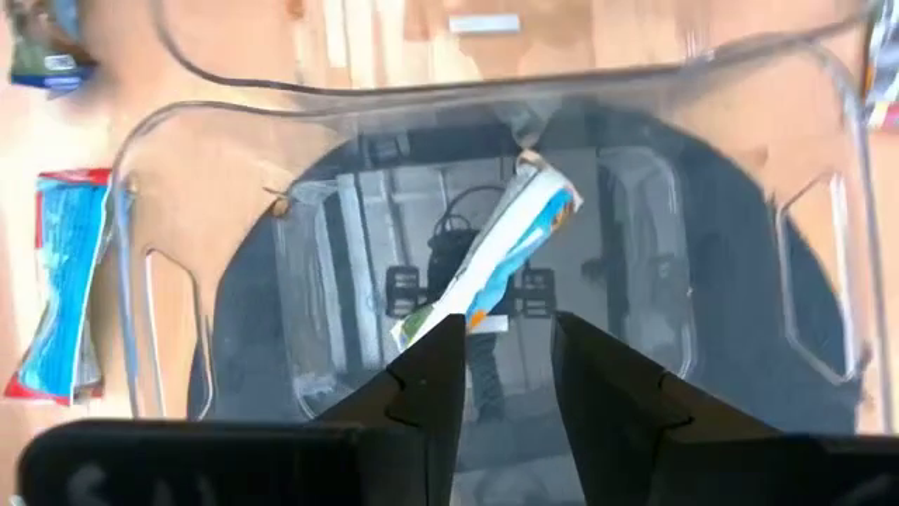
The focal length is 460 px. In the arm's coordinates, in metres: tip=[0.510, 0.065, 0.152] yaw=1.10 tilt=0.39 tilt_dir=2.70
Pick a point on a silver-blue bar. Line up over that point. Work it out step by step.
Silver-blue bar: at (490, 253)
Where the gripper would land: (477, 306)
Error right in the image ≈ 0.007 m
Error up in the image ≈ 0.027 m
Image right, in the arm's axes = (cos(yaw), sin(yaw)) = (cos(1.10), sin(1.10)) = (0.454, 0.891)
Image up, in the arm's axes = (-sin(yaw), cos(yaw)) = (-0.891, 0.454)
Move = error right × image right + error up × image up = 0.007 × (0.454, 0.891) + 0.027 × (-0.891, 0.454) = (-0.021, 0.018) m
New position = tip + move = (0.510, 0.065) + (-0.021, 0.018) = (0.489, 0.083) m
Distance to move = √((-0.021)² + 0.018²) = 0.028 m
Already lined up (within 0.02 m)? 0.028 ≥ 0.02, so no
